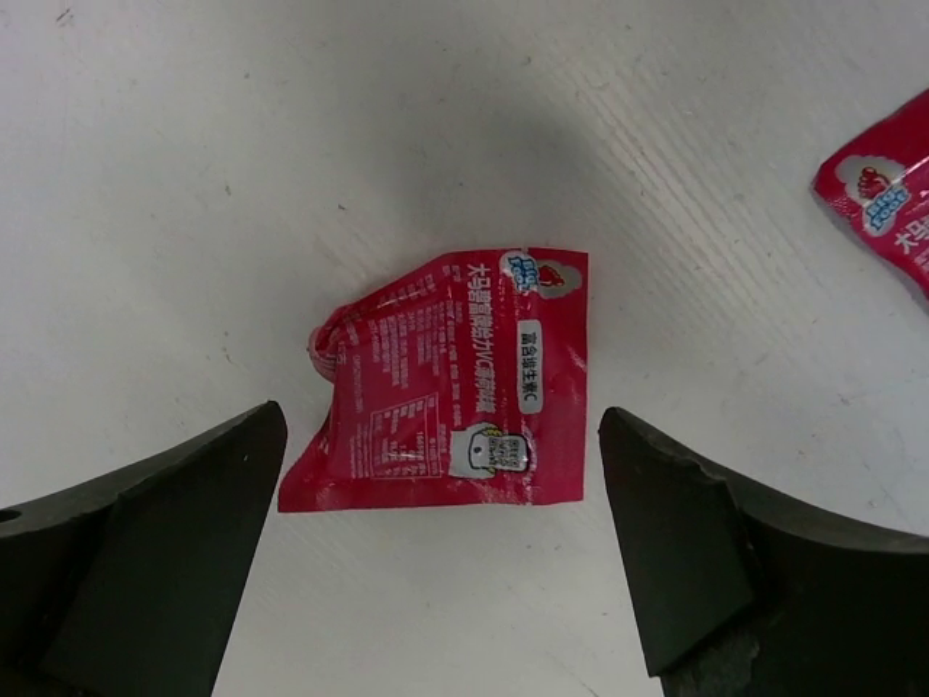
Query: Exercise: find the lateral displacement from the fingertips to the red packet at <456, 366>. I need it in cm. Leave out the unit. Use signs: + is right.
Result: 0.3
